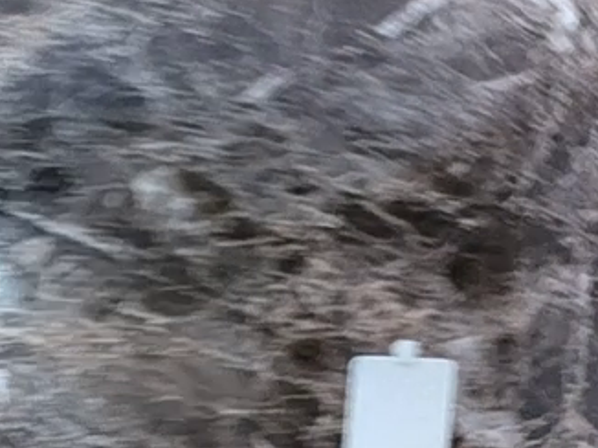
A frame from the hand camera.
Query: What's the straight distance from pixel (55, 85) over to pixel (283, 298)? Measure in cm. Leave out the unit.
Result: 8.3
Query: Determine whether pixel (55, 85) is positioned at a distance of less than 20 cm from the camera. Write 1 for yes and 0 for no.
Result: 1
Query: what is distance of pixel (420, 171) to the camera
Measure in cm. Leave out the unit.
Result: 15.2
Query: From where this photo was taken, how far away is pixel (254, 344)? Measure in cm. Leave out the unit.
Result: 14.7
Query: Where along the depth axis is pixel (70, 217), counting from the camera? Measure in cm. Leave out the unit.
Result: 15.2
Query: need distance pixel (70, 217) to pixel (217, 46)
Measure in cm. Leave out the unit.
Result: 5.8
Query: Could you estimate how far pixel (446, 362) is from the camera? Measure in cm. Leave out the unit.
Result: 14.4
